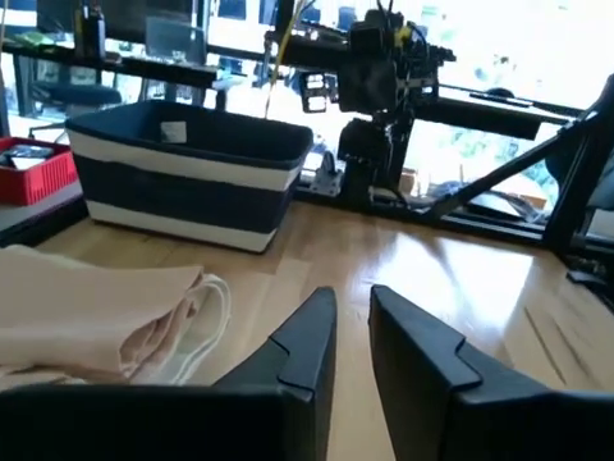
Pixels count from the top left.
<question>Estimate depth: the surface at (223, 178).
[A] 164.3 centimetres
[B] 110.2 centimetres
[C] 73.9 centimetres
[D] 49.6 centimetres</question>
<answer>D</answer>
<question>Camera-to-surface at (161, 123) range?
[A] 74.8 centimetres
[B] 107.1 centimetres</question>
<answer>A</answer>
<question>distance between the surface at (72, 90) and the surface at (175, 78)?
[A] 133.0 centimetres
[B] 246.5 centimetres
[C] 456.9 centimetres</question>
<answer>A</answer>
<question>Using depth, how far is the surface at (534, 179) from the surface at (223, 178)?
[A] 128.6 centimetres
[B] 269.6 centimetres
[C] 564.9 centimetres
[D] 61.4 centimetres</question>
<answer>D</answer>
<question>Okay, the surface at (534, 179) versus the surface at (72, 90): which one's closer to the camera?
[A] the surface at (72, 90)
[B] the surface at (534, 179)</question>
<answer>B</answer>
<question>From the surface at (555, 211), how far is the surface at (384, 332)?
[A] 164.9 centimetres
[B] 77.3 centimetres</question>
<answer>B</answer>
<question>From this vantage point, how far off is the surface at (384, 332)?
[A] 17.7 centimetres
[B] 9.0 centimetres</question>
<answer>B</answer>
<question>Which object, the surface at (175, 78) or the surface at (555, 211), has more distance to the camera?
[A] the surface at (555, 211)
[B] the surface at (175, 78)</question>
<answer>B</answer>
